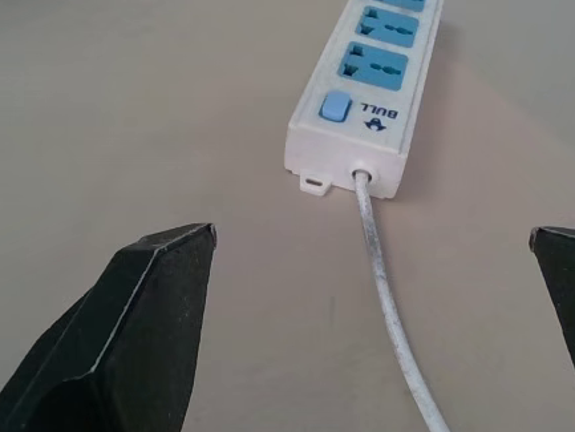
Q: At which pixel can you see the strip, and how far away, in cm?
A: (365, 69), 26.7 centimetres
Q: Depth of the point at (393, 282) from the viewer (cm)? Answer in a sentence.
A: The point at (393, 282) sits 24.6 centimetres from the camera.
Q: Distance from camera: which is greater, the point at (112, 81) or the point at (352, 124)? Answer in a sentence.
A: From the camera's viewpoint, the farther of the point at (112, 81) and the point at (352, 124) is the point at (112, 81).
